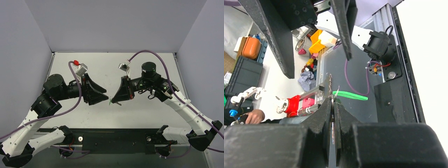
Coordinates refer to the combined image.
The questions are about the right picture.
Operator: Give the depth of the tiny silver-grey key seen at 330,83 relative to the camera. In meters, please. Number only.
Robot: 0.803
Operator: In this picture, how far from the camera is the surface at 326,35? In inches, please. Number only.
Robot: 34.7
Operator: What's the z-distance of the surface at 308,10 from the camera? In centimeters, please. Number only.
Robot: 16.1
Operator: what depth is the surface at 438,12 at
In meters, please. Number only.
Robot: 0.464
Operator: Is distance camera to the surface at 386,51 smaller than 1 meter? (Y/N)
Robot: Y.
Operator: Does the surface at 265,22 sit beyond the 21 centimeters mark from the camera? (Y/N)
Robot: N.
